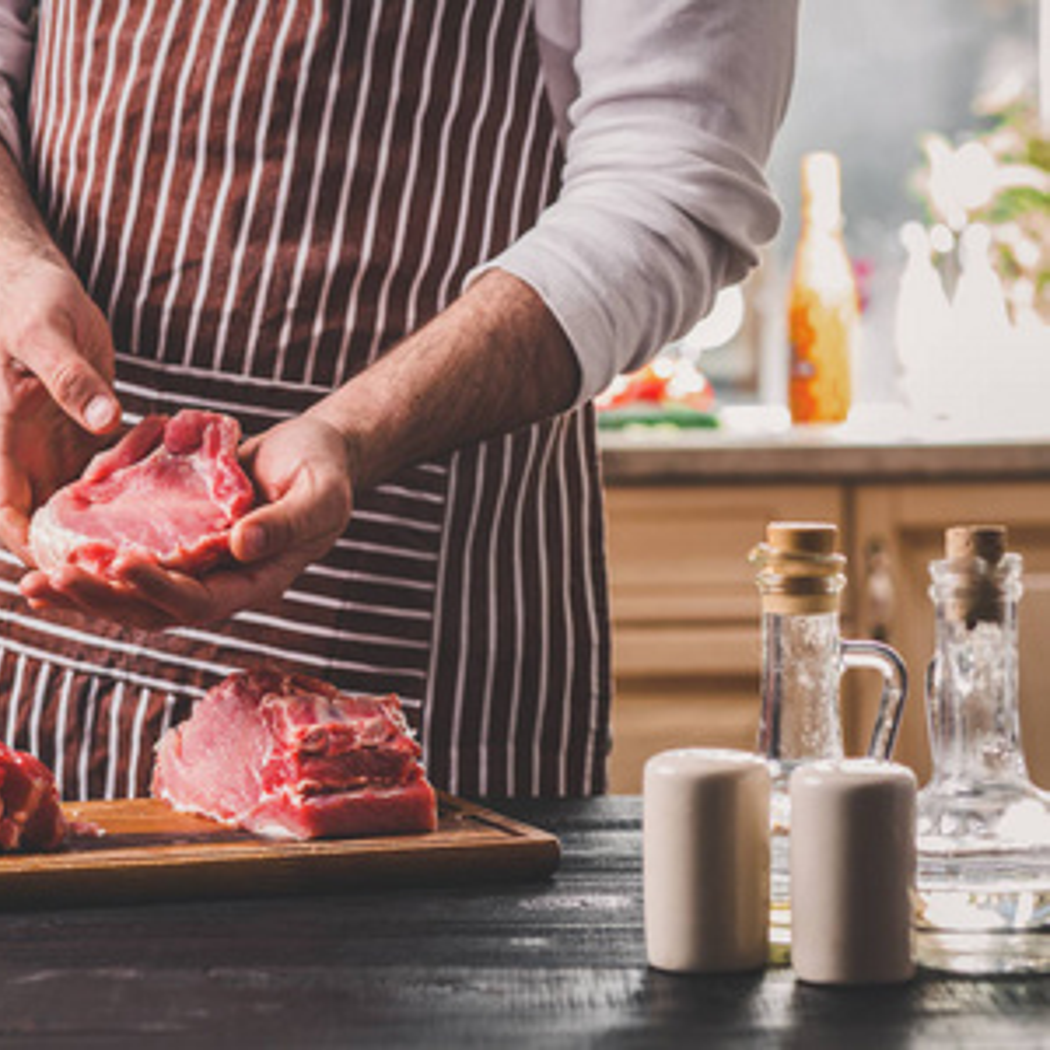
Q: How broad is the bottle with yellow liquid at pixel (x=820, y=302) (meters)?
A: Roughly 0.07 meters.
Q: which of the bottle with yellow liquid at pixel (x=820, y=302) and the kitchen utensil at pixel (x=183, y=859) does the camera see from farther away
A: The bottle with yellow liquid is more distant.
Q: How long is the piece of raw meat at pixel (x=295, y=761) from one end to the other (meters)?
A: I'd put the piece of raw meat at pixel (x=295, y=761) at 0.14 meters.
Q: Depth estimate for the piece of raw meat at pixel (x=295, y=761), please. I need it in meters.
A: Roughly 1.77 meters from the viewpoint.
Q: How long is the bottle with yellow liquid at pixel (x=820, y=302) in actual size (meters)?
A: I'd guess 0.28 meters.
